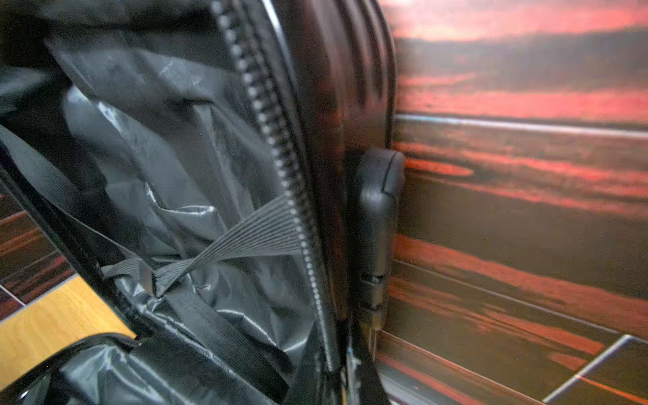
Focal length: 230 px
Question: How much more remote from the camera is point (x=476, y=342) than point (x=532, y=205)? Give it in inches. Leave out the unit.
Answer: 2.9

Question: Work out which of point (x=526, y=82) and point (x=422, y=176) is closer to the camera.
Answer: point (x=526, y=82)

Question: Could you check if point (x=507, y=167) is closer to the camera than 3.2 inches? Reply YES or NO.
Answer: NO

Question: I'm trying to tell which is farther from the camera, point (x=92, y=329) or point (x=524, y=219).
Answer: point (x=92, y=329)

